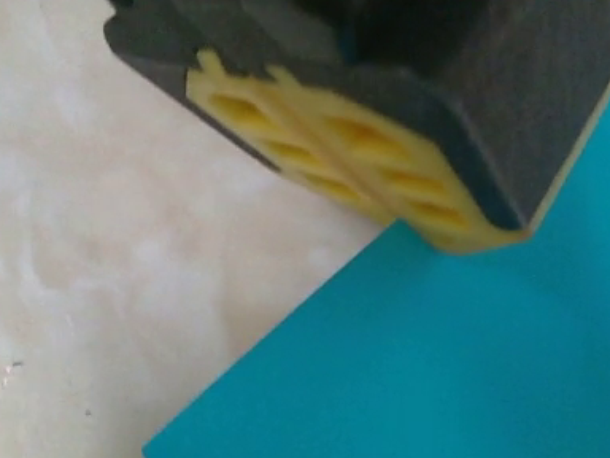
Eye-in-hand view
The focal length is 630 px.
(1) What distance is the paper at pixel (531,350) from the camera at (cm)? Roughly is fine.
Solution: approximately 14cm
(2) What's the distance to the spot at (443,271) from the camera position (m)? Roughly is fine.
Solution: approximately 0.14m
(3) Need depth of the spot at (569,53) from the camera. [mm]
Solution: approximately 70mm
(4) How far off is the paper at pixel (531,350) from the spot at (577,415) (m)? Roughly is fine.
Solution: approximately 0.02m
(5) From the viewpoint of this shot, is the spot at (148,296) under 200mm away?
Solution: yes
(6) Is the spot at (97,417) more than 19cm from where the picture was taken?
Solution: no
